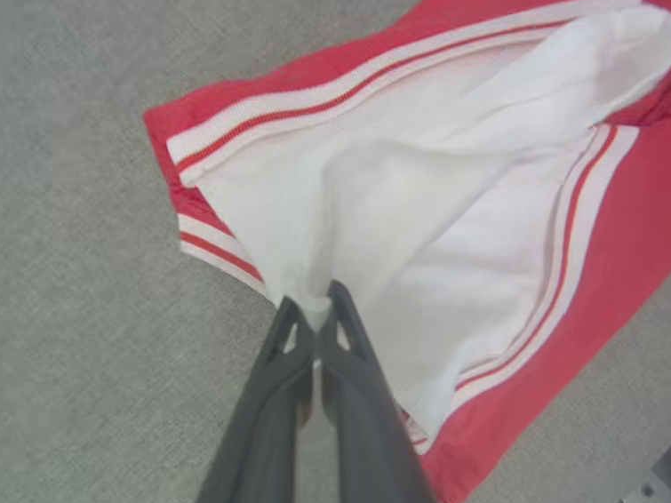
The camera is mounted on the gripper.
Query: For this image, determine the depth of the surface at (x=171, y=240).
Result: roughly 19.6cm
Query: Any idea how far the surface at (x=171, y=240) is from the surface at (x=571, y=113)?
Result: roughly 18.6cm
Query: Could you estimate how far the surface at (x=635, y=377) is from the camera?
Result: roughly 20.7cm
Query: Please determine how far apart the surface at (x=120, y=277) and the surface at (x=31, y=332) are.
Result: roughly 4.7cm
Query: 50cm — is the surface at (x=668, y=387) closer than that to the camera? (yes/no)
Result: yes
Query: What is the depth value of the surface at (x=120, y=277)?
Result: roughly 19.4cm
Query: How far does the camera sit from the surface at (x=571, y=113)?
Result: roughly 18.9cm
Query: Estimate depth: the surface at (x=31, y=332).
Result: roughly 19.2cm
